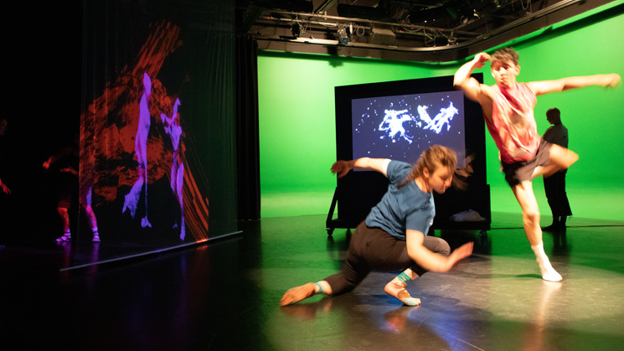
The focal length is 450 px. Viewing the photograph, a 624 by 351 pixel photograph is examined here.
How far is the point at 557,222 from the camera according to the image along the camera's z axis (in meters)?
6.30

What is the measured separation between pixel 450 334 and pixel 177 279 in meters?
2.19

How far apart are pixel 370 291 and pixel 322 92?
728 centimetres

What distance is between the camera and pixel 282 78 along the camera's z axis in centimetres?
955

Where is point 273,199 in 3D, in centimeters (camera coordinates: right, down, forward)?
(-81, 51, 942)

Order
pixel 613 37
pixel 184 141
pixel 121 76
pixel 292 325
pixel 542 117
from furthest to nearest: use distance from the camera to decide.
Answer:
pixel 542 117, pixel 613 37, pixel 184 141, pixel 121 76, pixel 292 325

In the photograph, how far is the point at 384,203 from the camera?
2557mm

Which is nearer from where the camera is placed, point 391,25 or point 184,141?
point 184,141

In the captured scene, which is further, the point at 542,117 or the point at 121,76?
the point at 542,117

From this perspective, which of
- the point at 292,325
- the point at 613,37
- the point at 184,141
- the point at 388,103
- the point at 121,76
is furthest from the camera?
the point at 613,37

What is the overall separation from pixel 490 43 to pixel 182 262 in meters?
8.58

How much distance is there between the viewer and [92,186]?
3.92 m

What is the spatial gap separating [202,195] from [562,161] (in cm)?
390

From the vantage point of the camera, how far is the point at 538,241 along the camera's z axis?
3.24m

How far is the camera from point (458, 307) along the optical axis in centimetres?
261

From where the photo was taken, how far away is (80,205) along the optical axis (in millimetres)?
3761

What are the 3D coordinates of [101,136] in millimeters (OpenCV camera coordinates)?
(-1861, -349, 3999)

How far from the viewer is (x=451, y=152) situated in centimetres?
233

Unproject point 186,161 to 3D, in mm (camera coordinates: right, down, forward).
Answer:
(-1434, -163, 5144)

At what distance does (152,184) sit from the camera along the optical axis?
15.0 ft

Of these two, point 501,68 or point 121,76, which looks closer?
point 501,68

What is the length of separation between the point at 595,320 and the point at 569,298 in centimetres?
45

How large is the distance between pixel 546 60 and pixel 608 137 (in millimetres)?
1964
